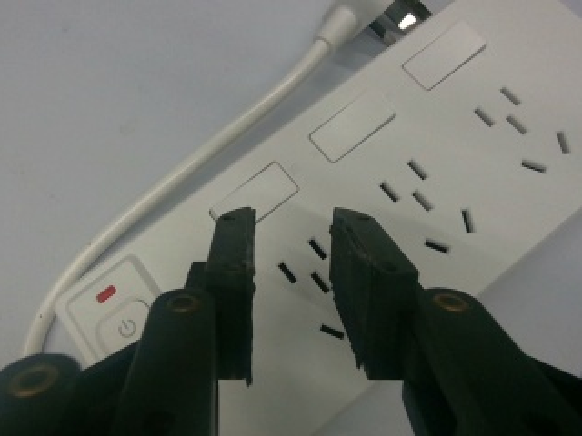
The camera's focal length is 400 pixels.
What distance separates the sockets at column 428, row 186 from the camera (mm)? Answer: 136 mm
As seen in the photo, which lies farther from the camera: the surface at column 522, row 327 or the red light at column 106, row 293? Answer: the surface at column 522, row 327
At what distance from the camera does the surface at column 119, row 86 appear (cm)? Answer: 17.4 cm
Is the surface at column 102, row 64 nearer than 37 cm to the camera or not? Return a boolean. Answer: true
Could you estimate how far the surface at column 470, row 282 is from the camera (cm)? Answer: 12.9 cm
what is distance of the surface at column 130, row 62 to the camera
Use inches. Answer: 6.9 in
